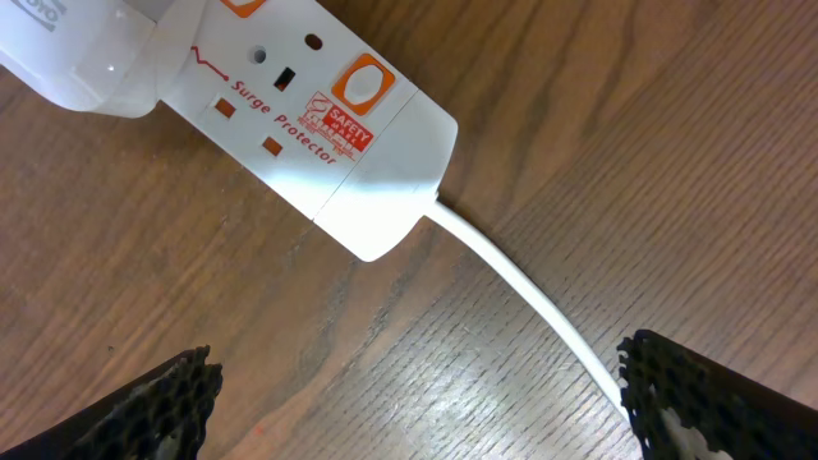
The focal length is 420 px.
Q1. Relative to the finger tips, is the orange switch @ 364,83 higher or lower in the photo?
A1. higher

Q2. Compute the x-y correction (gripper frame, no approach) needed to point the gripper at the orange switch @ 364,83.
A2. left: 1.5 centimeters / up: 5.6 centimeters

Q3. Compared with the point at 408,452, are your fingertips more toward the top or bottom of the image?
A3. top

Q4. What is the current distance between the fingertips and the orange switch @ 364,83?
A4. 10.7 centimeters

